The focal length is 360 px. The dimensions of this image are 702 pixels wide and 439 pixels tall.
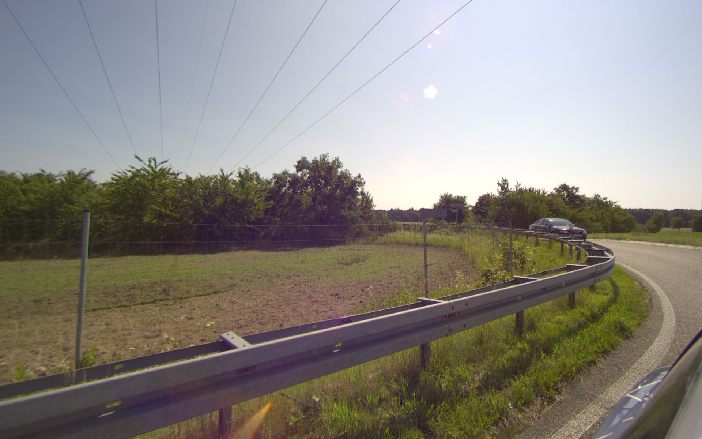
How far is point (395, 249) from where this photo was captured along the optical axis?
24.7 meters

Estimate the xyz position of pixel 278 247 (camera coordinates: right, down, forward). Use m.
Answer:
(-5.05, 2.30, 26.86)

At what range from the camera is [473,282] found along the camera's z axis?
1256 cm

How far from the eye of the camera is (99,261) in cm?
1847

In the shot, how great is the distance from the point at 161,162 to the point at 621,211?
246 ft

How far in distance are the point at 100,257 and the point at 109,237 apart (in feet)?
18.8

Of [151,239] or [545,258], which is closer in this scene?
[545,258]

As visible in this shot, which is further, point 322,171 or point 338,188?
point 338,188

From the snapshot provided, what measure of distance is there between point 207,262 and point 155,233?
8002mm

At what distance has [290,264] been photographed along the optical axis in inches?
675

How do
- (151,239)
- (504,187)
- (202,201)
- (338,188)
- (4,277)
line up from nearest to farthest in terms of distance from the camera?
(4,277) < (151,239) < (202,201) < (338,188) < (504,187)

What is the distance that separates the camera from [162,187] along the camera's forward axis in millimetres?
23783

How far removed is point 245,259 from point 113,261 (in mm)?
6388

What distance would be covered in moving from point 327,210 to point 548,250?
64.5 ft

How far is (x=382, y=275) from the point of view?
1431 cm

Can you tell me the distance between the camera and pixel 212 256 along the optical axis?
20797 millimetres

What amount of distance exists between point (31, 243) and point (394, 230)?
88.7 ft

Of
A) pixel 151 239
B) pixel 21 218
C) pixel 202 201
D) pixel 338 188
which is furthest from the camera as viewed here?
pixel 338 188

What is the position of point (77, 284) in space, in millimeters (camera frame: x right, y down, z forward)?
(-9216, 2284, 12433)

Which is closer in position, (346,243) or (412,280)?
(412,280)

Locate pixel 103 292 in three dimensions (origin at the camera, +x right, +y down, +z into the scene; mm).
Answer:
(-7436, 2258, 11118)

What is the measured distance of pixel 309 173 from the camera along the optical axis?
96.2 ft

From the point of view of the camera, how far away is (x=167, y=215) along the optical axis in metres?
24.0
